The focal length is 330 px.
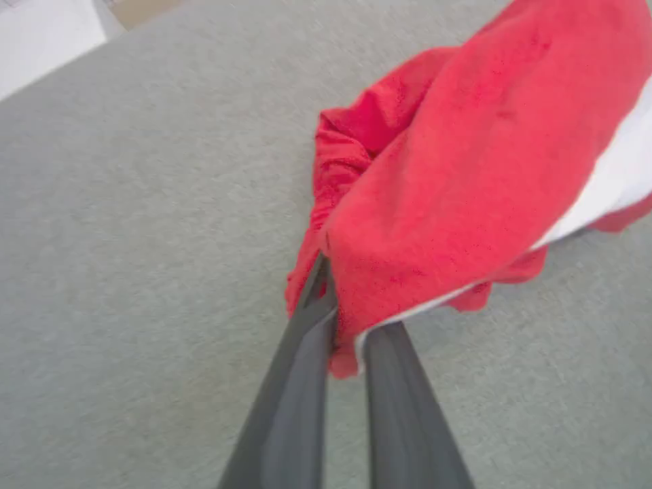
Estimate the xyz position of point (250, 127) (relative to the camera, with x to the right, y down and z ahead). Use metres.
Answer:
(-0.048, -0.075, 0.209)

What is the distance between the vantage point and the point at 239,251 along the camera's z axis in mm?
191

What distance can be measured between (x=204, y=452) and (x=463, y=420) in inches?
5.30

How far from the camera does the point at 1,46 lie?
0.53m

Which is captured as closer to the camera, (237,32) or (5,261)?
(5,261)

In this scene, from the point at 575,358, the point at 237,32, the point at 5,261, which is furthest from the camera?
the point at 237,32

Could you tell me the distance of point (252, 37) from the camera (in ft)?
0.76

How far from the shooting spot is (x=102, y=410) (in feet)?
0.59

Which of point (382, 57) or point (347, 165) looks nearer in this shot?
point (347, 165)

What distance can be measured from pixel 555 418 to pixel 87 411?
0.25m

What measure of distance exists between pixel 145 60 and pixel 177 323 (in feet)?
0.63

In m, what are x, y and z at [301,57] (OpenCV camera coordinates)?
(-0.017, -0.128, 0.221)

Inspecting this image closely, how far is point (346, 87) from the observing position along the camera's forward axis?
0.693 ft

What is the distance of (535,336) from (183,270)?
0.20 meters

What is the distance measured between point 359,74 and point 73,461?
11.01 inches

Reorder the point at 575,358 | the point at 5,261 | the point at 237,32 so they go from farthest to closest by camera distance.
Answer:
the point at 237,32
the point at 5,261
the point at 575,358

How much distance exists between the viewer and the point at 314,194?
0.19m

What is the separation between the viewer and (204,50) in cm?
23.1

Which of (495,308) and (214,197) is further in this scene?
(214,197)

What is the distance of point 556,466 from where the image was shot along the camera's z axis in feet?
0.55

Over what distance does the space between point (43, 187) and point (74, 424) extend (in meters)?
0.15

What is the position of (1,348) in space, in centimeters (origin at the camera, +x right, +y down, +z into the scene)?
(-18.9, 6.1, 19.0)

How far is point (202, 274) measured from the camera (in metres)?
0.19
